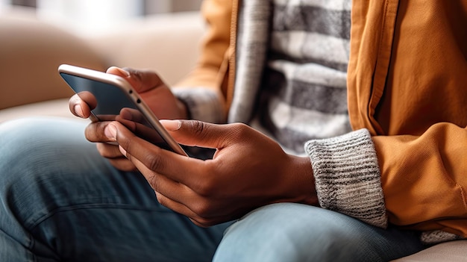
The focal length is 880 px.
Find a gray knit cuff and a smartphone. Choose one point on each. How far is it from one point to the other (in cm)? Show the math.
Gray knit cuff: pixel (348, 176), depth ≈ 84.5 cm
Smartphone: pixel (118, 104), depth ≈ 83.8 cm
Offset in the image plane ≈ 23.1 cm
Depth offset = 84.5 - 83.8 = 0.7 cm
Straight-line distance = √(offset in the image plane² + depth offset²) = √(23.1² + 0.7²) = 23.1 cm
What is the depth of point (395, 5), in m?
0.890
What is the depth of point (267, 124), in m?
1.159
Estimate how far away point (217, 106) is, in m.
1.175
